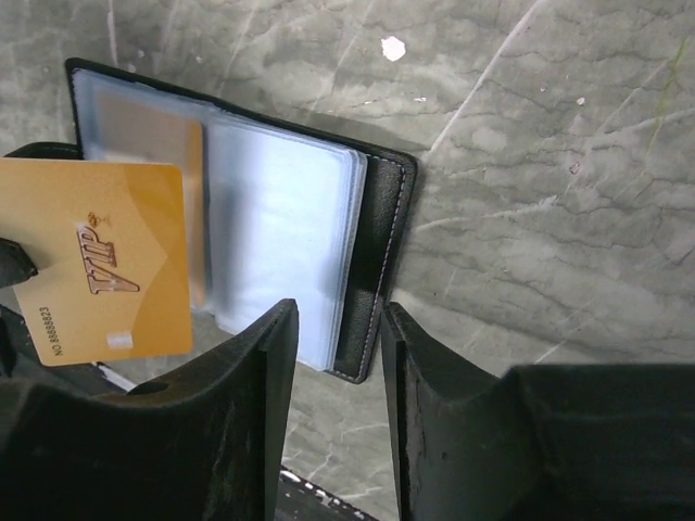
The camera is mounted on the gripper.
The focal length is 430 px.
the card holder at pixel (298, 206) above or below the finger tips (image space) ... above
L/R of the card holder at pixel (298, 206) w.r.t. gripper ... left
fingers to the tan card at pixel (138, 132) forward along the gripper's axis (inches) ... 2.6
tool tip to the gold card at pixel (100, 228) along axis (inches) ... 0.4
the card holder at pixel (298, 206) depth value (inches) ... 5.9
